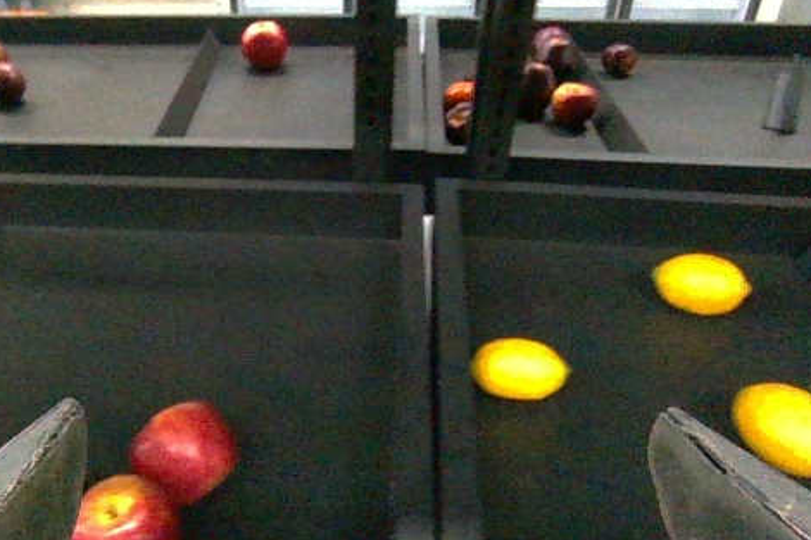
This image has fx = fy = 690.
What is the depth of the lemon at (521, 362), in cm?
65.7
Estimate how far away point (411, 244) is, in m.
0.781
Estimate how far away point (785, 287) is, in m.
0.806
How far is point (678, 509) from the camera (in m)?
0.093
